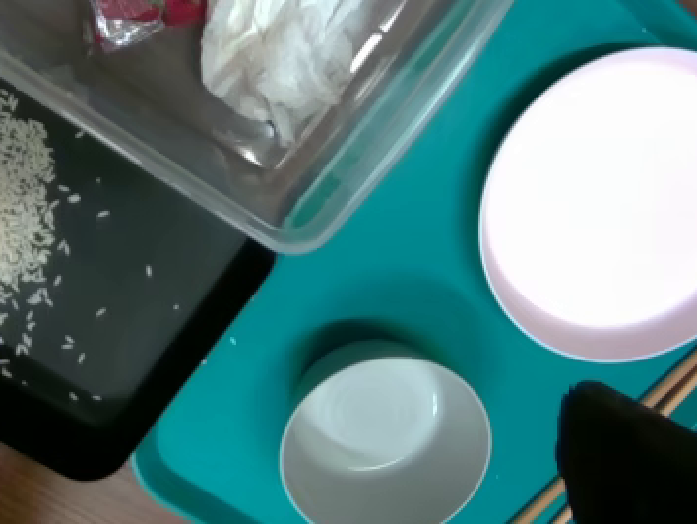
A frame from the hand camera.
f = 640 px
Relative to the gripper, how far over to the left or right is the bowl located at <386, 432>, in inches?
3.3 inches right, approximately.

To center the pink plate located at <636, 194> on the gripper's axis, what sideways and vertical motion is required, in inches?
Move 9.0 inches right and 4.1 inches down.

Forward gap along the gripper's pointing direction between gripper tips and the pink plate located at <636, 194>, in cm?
27.0 centimeters more.

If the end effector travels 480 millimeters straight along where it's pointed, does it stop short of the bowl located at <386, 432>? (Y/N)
N

